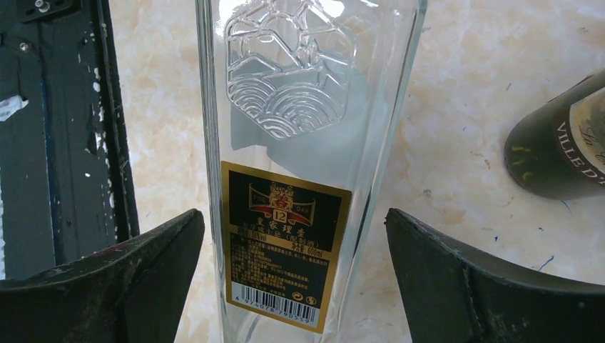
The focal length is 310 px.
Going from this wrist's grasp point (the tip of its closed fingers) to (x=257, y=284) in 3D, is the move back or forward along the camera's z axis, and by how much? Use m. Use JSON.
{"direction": "back", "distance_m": 0.033}

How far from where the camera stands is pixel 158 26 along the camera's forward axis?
33.0 centimetres

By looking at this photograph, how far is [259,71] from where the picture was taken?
0.272 feet

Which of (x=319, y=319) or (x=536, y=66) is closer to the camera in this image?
(x=319, y=319)

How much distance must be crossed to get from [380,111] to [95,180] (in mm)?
319

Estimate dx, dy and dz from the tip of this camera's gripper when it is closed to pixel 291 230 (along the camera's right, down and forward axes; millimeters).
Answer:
(0, -2, -47)

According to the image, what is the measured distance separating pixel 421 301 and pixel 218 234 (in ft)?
0.247

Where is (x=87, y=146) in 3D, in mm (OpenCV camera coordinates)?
(-220, -28, 312)

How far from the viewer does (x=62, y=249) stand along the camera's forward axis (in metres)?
0.293

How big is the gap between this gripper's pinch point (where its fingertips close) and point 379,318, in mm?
156

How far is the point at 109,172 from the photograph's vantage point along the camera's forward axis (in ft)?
1.002

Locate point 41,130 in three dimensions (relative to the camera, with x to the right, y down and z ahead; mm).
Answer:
(-272, -45, 317)

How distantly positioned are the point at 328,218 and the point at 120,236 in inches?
10.68

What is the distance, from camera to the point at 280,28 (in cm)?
7.8

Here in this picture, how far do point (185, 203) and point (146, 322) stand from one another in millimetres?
208

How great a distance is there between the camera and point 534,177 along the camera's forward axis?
223 millimetres

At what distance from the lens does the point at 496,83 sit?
271 millimetres

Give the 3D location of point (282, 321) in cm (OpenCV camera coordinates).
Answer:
(-0.8, 5.9, 12.2)

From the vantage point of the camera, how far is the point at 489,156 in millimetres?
262

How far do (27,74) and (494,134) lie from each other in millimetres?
477

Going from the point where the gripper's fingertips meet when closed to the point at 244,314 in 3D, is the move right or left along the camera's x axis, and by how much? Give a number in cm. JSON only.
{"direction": "left", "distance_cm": 2.0}

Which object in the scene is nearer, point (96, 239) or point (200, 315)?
point (200, 315)

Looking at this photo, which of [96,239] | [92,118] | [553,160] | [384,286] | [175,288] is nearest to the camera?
[175,288]

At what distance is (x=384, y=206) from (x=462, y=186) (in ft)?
0.220

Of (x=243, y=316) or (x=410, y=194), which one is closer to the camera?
(x=243, y=316)

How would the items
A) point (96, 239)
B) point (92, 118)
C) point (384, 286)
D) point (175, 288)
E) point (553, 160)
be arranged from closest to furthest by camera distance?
point (175, 288) → point (553, 160) → point (384, 286) → point (96, 239) → point (92, 118)

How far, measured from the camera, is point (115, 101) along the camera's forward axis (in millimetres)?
320
